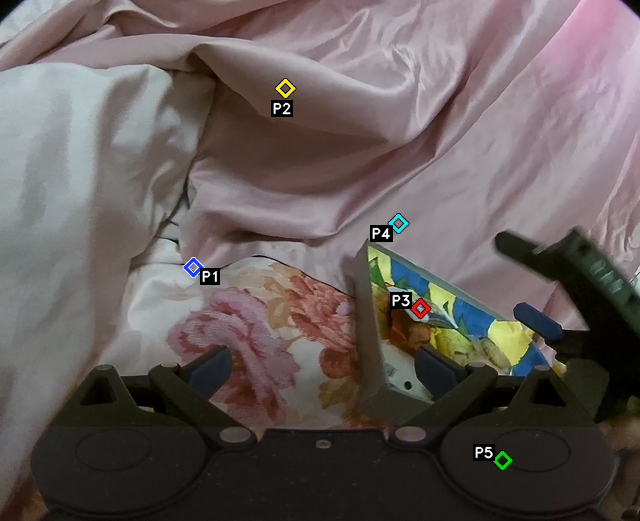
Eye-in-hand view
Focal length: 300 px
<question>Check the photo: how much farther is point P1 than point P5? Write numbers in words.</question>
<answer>Twenty-four centimetres</answer>
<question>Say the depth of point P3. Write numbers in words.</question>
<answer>Twenty-eight centimetres</answer>
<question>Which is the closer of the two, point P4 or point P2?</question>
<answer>Point P2</answer>
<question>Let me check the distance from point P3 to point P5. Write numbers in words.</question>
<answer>Twenty-five centimetres</answer>
